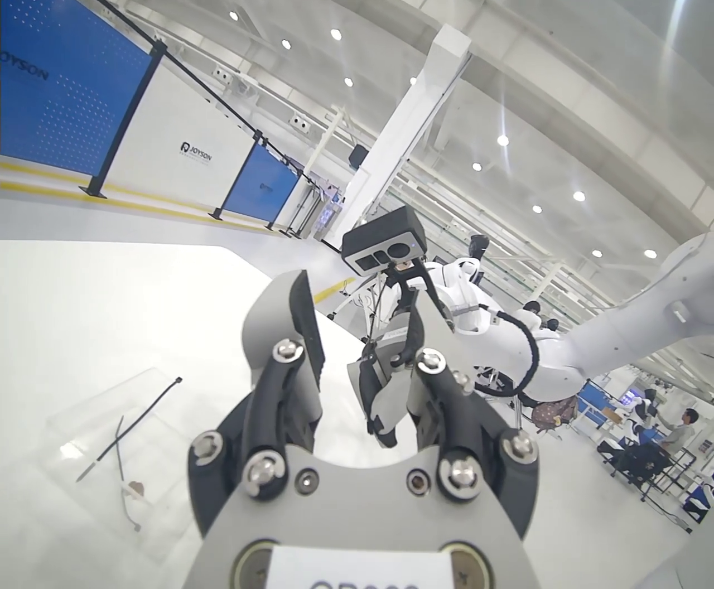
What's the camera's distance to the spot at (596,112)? 3294 millimetres
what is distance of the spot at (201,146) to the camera 2413 millimetres
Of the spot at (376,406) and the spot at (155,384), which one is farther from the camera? the spot at (155,384)
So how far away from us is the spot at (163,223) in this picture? 2226 millimetres
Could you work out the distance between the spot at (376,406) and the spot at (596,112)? 5085 millimetres
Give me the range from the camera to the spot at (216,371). 340 millimetres
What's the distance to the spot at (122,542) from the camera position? 155 millimetres
